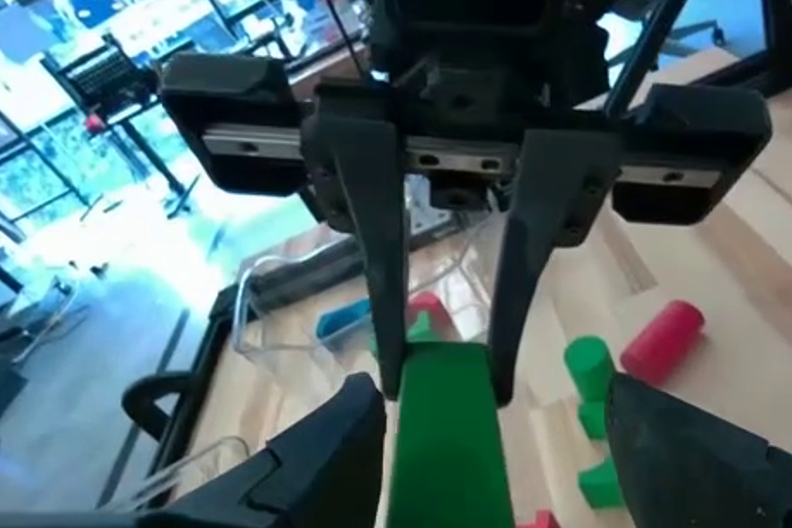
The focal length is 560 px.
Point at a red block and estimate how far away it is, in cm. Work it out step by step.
Pixel: (654, 352)
Edges: (647, 327), (682, 358)
Apparent size = sqrt((682 - 647)**2 + (358 - 327)**2) = 47 px
Physical size ~ 3.2 cm
Depth = focal length * physical size / apparent size = 560 * 3.2 / 47 = 38.1 cm
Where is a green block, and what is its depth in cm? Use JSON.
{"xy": [451, 516], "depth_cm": 10.2}
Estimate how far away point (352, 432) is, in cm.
8.0
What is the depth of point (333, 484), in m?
0.071
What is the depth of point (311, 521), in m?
0.063
